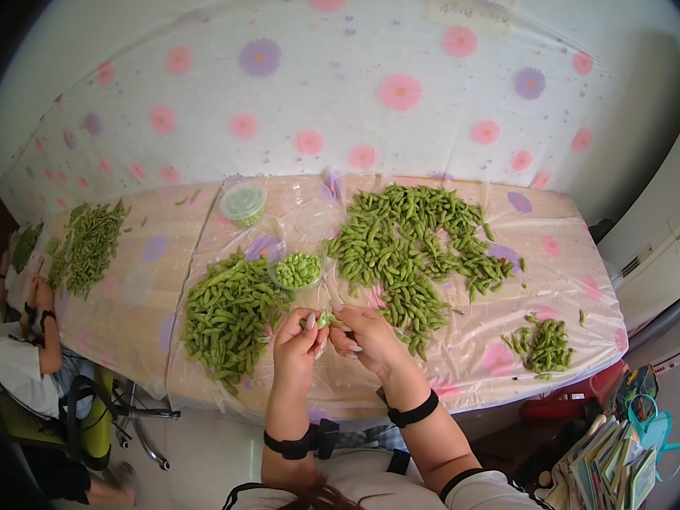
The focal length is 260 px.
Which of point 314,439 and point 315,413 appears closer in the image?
point 314,439

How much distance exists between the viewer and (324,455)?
0.31m

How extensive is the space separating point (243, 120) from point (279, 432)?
657 millimetres

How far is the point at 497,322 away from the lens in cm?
46.2

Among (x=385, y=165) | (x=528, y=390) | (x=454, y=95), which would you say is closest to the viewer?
(x=528, y=390)

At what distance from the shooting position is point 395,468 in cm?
31.7

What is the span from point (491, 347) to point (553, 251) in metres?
0.38

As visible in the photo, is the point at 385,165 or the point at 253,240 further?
the point at 385,165

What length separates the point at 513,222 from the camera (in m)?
0.61

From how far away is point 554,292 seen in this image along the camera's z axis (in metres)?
0.48

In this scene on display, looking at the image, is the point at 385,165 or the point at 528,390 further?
the point at 385,165

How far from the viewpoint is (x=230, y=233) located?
0.60m

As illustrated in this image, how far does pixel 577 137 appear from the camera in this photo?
0.49 metres

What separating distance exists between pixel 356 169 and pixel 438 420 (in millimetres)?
626

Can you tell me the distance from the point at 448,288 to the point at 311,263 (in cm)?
28.6

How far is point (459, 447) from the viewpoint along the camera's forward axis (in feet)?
0.90

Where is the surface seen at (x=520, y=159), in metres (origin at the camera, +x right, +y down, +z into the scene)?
(0.536, -0.290, 0.608)

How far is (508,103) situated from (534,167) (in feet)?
0.93

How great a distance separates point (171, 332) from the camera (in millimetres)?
478

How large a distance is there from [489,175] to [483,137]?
0.15m

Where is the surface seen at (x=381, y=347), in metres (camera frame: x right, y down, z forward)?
(0.050, 0.113, 0.304)

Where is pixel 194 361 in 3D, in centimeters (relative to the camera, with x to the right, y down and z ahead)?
(-29.5, 21.1, 43.6)

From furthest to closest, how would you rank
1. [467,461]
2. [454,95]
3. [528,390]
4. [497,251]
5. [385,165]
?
[385,165] > [497,251] > [454,95] > [528,390] > [467,461]
